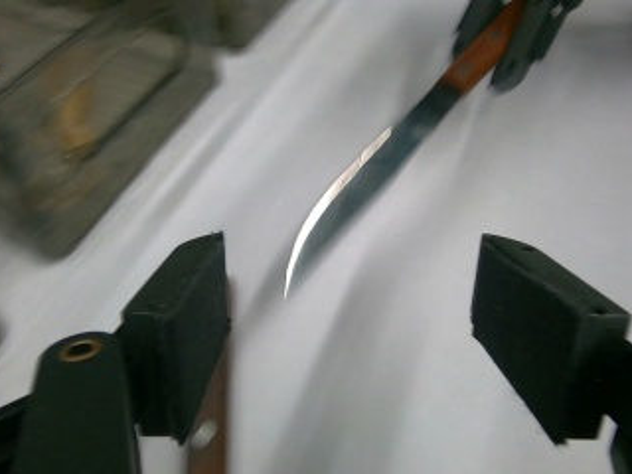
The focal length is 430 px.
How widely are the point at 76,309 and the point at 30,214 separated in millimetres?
43

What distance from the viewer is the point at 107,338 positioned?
0.222 ft

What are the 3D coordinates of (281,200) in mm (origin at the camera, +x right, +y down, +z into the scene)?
(-17, -18, 215)

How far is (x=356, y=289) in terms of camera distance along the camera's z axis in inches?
7.45

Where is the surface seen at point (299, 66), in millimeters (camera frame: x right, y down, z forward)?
(-11, -110, 276)

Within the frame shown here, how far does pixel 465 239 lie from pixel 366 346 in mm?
73

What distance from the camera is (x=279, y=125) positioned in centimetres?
24.5

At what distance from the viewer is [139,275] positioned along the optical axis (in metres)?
0.189

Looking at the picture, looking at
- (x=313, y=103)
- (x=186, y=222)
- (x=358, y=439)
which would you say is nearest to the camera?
(x=358, y=439)

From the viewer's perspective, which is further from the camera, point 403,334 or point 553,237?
point 553,237

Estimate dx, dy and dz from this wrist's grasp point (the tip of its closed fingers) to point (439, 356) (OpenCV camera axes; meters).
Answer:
(0.041, 0.041, 0.060)

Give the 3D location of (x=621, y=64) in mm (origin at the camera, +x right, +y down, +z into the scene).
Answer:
(205, -116, 286)

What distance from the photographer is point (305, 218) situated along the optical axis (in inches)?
8.26

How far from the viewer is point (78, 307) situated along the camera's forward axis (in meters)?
0.180

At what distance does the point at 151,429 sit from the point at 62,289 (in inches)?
5.46

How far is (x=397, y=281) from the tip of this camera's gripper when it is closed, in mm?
84

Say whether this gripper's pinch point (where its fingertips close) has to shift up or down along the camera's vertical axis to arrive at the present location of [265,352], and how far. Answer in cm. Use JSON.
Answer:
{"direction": "down", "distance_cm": 3.9}

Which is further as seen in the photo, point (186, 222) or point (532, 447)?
point (186, 222)

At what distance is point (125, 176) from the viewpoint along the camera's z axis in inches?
8.29

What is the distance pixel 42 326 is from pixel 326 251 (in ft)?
0.407

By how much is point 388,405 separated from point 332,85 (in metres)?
0.190

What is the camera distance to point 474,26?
0.197 meters

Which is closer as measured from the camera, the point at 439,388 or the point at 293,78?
the point at 439,388

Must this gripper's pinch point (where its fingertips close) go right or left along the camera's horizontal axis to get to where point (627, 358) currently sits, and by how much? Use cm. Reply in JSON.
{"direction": "right", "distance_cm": 4.1}

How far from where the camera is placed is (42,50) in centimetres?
27.8

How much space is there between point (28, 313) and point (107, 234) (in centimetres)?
4.6

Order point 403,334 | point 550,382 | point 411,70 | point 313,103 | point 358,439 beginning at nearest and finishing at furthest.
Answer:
point 550,382
point 358,439
point 403,334
point 313,103
point 411,70
